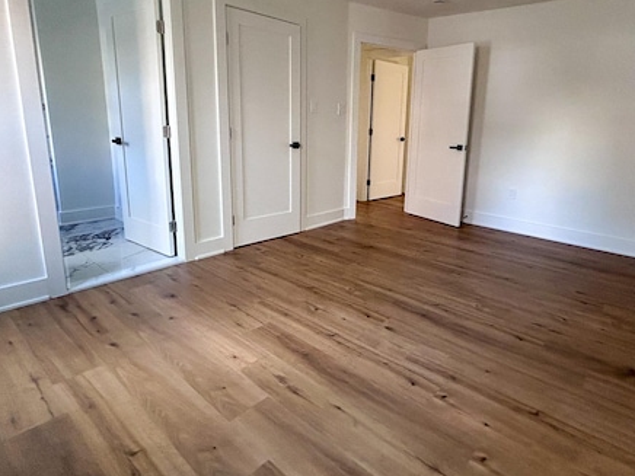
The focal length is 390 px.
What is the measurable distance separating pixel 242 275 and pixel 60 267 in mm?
1127

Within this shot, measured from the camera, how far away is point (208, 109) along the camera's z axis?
3173 mm

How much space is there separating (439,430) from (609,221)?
3138mm

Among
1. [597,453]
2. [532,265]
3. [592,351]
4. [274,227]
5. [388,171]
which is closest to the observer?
[597,453]

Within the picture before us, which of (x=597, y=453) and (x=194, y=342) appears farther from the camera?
(x=194, y=342)

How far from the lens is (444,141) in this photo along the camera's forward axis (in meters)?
4.29

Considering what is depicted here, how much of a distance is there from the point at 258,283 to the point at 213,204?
0.90m

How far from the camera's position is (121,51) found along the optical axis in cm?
325

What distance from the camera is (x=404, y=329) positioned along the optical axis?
2.28 metres

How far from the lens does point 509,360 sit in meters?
1.96

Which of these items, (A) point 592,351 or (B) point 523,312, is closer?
(A) point 592,351

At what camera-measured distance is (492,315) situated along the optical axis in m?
2.40

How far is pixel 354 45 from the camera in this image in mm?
4024

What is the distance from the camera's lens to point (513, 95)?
3.84m

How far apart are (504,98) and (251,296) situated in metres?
3.36

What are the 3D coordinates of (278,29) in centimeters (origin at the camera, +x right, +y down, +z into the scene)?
(-33, -189, 341)

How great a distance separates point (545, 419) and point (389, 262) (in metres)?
1.84

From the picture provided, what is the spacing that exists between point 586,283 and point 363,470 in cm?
243

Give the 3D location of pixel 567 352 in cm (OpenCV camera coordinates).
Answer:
(135, 62, 199)

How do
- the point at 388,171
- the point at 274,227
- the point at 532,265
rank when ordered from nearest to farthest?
the point at 532,265 < the point at 274,227 < the point at 388,171

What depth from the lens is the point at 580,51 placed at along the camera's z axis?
10.8 feet

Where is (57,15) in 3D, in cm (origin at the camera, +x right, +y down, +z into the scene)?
(-254, -224, 402)
